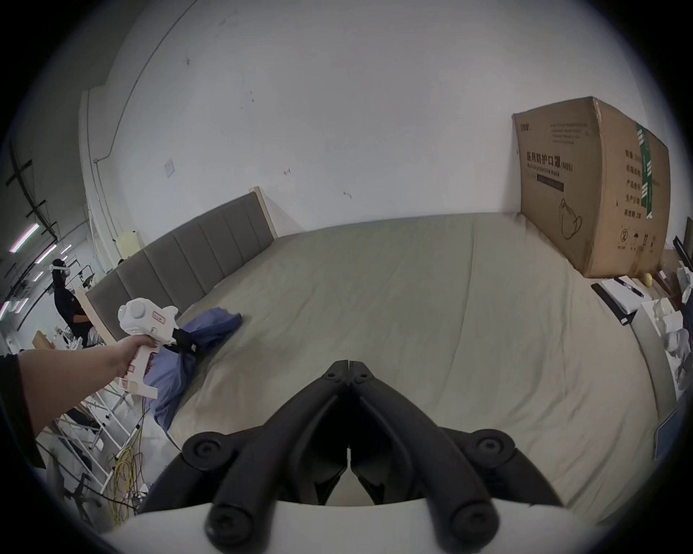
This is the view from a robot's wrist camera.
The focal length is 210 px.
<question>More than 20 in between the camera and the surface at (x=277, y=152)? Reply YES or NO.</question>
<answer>YES</answer>
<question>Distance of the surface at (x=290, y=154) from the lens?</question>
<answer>~1.035 m</answer>
